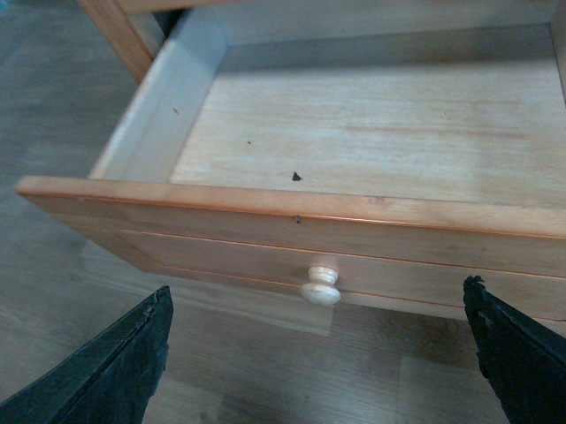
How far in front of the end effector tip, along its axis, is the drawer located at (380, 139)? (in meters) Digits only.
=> 0.228
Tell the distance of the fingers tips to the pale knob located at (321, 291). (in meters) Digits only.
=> 0.109
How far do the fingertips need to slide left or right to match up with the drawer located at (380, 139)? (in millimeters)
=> 77 to the right
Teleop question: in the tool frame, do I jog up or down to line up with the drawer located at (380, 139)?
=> down
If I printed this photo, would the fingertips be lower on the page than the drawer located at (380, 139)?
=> yes
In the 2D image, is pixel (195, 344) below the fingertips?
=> yes
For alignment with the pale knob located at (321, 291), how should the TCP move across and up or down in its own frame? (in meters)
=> 0.014 to the right; 0.072 down
